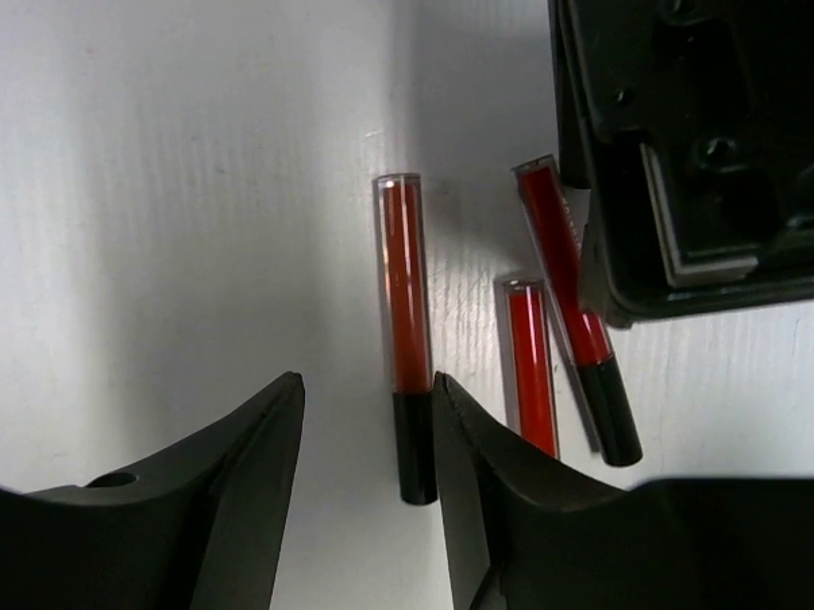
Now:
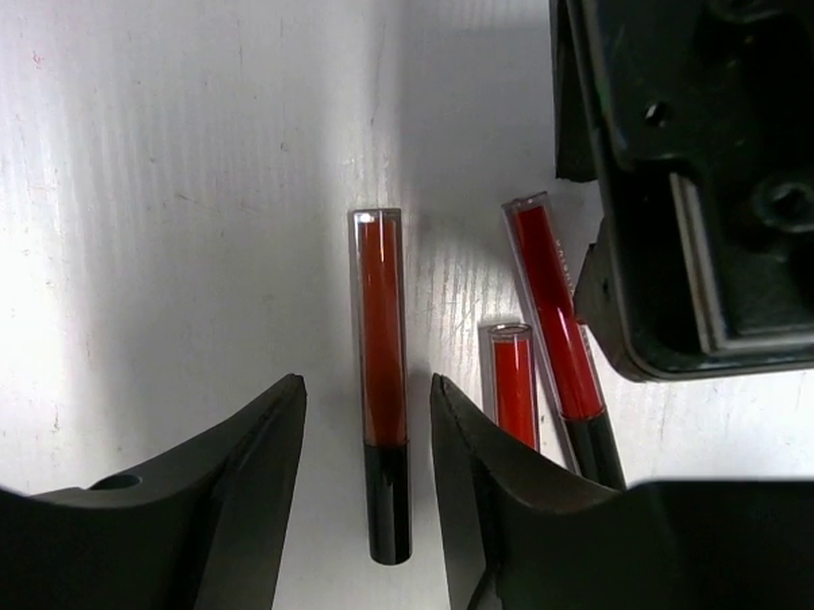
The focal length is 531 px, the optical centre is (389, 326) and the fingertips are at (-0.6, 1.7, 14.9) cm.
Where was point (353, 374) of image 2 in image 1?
[380, 329]
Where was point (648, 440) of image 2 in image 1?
[655, 387]
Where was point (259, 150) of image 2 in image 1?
[290, 126]
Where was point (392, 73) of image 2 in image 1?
[407, 53]
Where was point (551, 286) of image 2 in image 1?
[559, 241]
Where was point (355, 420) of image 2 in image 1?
[383, 370]
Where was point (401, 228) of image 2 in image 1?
[421, 193]
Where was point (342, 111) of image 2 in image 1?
[363, 89]
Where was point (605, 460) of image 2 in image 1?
[616, 405]
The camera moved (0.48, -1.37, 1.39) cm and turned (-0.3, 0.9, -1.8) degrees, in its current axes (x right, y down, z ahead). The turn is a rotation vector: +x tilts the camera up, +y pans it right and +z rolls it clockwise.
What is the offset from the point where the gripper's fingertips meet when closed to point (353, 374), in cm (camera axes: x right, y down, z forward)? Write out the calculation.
Match in image 1: (380, 329)
Lens distortion: small
With the camera's turn undone = (380, 329) rotated by (0.3, -0.9, 1.8) degrees = (372, 326)
Parallax in y = 326 − 374 = -48 px
Pixels from centre = 326 − 326 = 0 px
Depth = (focal length × move down − pixels from centre × move ahead) / parallax = (531 × (-1.37) − 0 × 1.39) / (-48) = (-727.47 − 0) / (-48) = -727.47 / (-48) = 15.2 cm
Right of the camera = (x − centre x) × depth / focal length = (353 − 389) × 15.2 / 531 = -1.0 cm
Down from the camera = (y − centre y) × depth / focal length = (374 − 326) × 15.2 / 531 = 1.4 cm
Offset = (right, down, depth) − fingertips = (-1.0, 1.4, 15.2) − (-0.6, 1.7, 14.9) = (-0.4, -0.3, 0.3) cm
If I closed now, would that point be between the fingertips? yes
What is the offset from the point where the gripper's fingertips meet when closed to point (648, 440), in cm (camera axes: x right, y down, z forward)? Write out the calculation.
Match in image 1: (655, 387)
Lens distortion: small
With the camera's turn undone = (655, 387) rotated by (0.3, -0.9, 1.8) degrees = (643, 392)
Parallax in y = 392 − 440 = -48 px
Pixels from centre = 392 − 326 = 66 px
Depth = (focal length × move down − pixels from centre × move ahead) / parallax = (531 × (-1.37) − 66 × 1.39) / (-48) = (-727.47 − 91.74) / (-48) = -819.21 / (-48) = 17.1 cm
Right of the camera = (x − centre x) × depth / focal length = (648 − 389) × 17.1 / 531 = 8.3 cm
Down from the camera = (y − centre y) × depth / focal length = (440 − 326) × 17.1 / 531 = 3.7 cm
Offset = (right, down, depth) − fingertips = (8.3, 3.7, 17.1) − (-0.6, 1.7, 14.9) = (8.9, 2.0, 2.2) cm
If I closed now, would that point be between the fingertips? no
